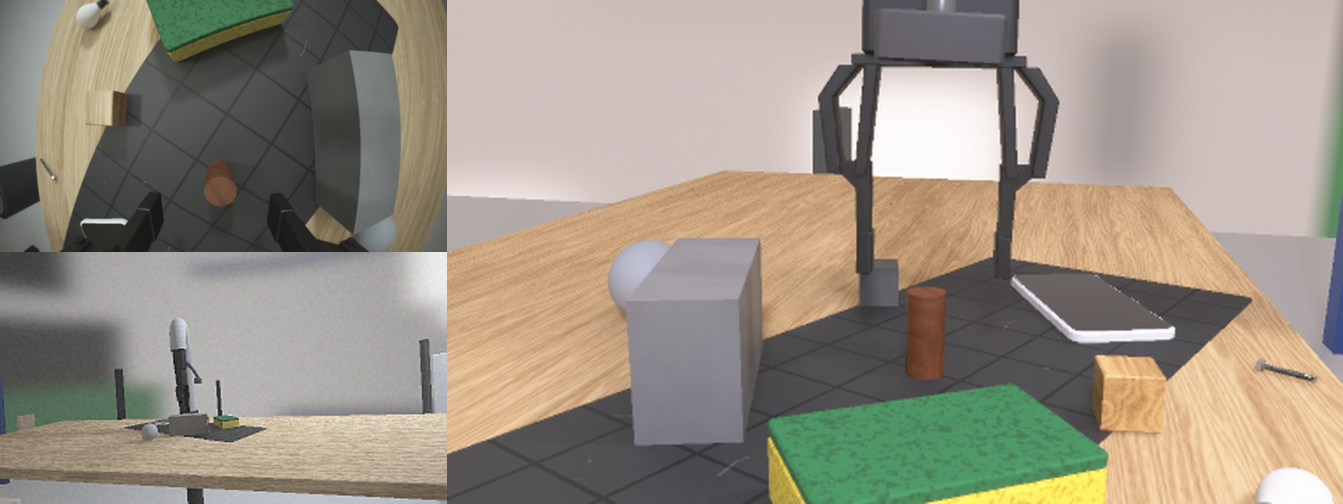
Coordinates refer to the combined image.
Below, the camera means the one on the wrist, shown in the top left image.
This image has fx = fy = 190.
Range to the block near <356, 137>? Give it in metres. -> The block near <356, 137> sits about 0.112 m away.
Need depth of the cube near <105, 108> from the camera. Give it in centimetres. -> Roughly 13.9 cm from the viewpoint.
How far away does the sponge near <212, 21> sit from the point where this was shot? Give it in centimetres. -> Somewhere near 13.4 cm.
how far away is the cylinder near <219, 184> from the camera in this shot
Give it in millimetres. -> The cylinder near <219, 184> sits about 126 mm away.
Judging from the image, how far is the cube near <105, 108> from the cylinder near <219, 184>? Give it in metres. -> Around 0.109 m, point to point.
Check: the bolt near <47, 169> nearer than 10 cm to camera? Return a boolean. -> False
